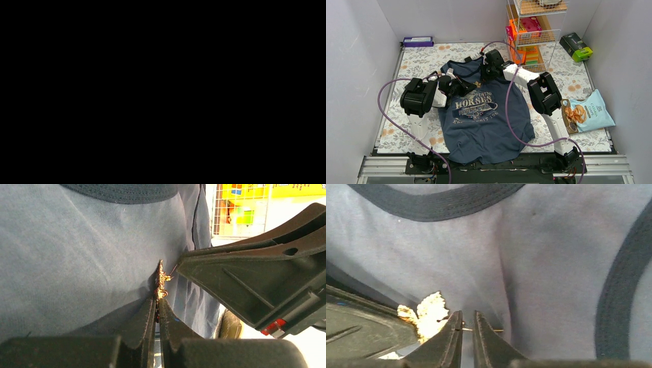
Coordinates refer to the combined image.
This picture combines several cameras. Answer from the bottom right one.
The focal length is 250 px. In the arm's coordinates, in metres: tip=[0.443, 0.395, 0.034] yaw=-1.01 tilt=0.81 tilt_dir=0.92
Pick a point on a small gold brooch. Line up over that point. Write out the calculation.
Small gold brooch: pixel (425, 317)
Spot straight below the gripper: (474, 312)
Gap right in the picture ≈ -0.031 m
Gap up in the picture ≈ -0.004 m
Picture right, in the arm's axes = (cos(yaw), sin(yaw)) = (cos(-1.01), sin(-1.01)) = (0.532, -0.847)
Picture up, in the arm's axes = (-sin(yaw), cos(yaw)) = (0.847, 0.532)
Move = gap right · picture right + gap up · picture up = -0.031 · (0.532, -0.847) + (-0.004) · (0.847, 0.532) = (-0.020, 0.024) m
Target = tip + move = (0.443, 0.395) + (-0.020, 0.024) = (0.423, 0.419) m
Distance to move = √((-0.020)² + 0.024²) = 0.031 m
Lined up to begin with (within 0.02 m)? 0.031 ≥ 0.02, so no
